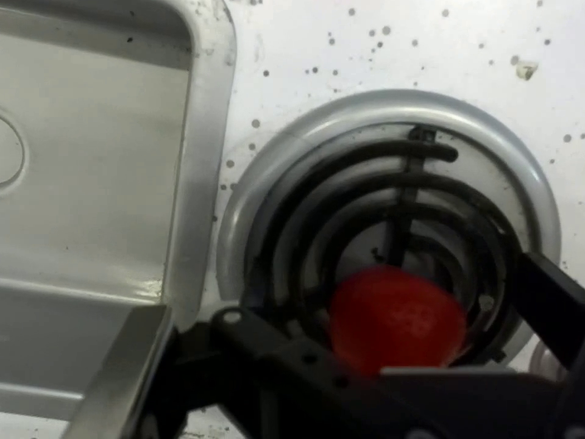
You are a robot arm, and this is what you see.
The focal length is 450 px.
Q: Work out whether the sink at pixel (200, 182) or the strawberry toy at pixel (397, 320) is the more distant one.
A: I think the sink.
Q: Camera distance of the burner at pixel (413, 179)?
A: 6.2in, roughly.
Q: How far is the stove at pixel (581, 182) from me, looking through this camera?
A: Approximately 6.8in.
